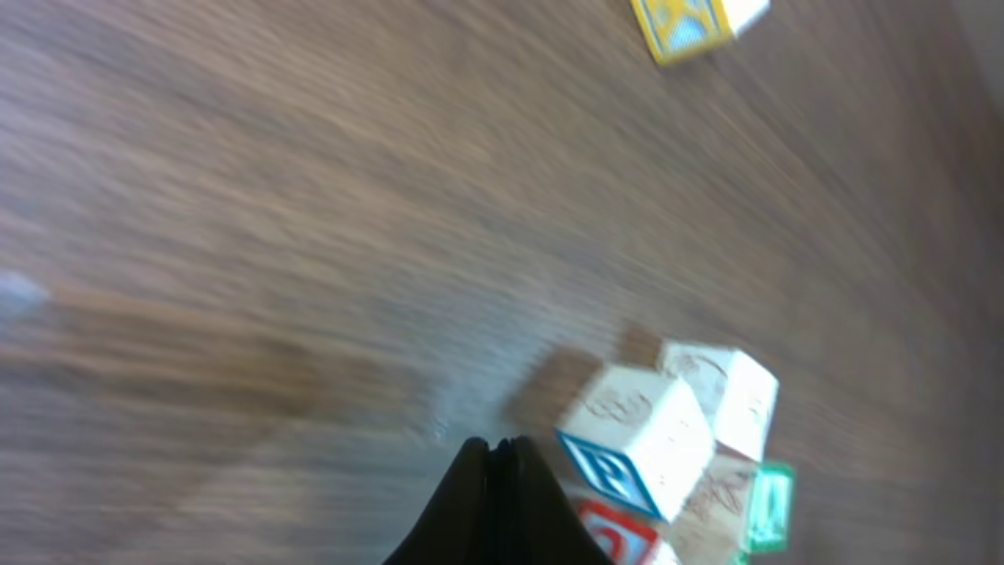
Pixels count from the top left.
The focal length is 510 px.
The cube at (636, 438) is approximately 4.2 centimetres in width.
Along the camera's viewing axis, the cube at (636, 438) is 13.7 centimetres out.
